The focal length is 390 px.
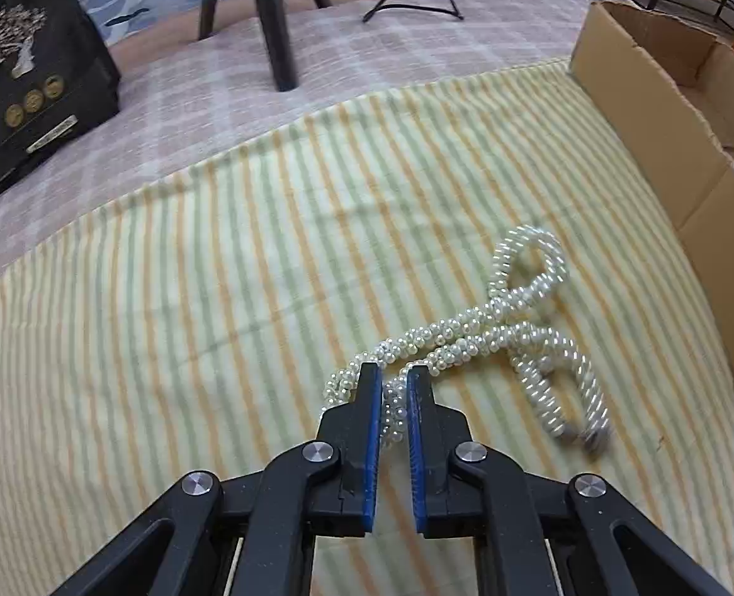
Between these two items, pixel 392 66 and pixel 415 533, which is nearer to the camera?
pixel 415 533

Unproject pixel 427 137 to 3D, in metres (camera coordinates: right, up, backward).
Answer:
(0.031, 0.083, -0.187)

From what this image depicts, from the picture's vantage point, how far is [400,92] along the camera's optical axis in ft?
0.647

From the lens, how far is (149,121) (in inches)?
8.27

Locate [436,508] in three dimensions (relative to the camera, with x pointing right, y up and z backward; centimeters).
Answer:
(1.3, -4.1, -6.6)

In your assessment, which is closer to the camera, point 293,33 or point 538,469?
point 538,469

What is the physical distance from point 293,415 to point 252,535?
0.078 meters

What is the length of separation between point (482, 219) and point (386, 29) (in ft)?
0.635

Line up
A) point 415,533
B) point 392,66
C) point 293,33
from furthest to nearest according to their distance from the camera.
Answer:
1. point 293,33
2. point 392,66
3. point 415,533

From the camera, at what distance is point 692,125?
12.3cm

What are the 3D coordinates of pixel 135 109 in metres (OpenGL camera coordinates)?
(-0.169, 0.131, -0.219)

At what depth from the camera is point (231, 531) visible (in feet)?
0.219

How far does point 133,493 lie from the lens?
119 mm

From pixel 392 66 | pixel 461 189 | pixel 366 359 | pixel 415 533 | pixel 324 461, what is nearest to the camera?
pixel 324 461

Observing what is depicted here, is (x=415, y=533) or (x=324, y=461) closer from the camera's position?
(x=324, y=461)

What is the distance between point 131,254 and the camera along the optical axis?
0.535 feet

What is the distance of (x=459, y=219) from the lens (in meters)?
0.166

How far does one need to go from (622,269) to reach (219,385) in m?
0.182

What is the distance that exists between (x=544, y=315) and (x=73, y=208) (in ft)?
0.850

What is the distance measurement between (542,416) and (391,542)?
0.071 metres

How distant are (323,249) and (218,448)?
0.090m

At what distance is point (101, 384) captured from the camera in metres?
0.137

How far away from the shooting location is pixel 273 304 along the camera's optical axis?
151mm
